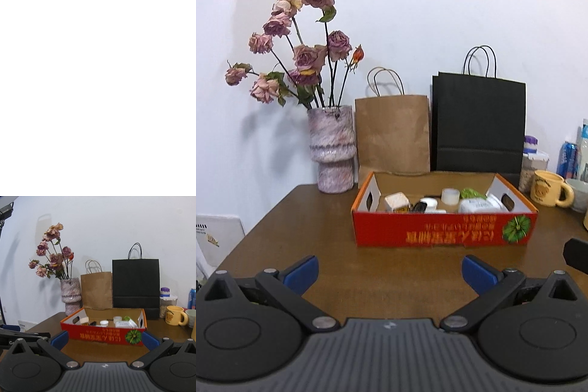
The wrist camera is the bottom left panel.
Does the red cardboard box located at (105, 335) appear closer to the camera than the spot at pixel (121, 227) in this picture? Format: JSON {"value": true}
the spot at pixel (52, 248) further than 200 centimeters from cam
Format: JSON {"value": false}
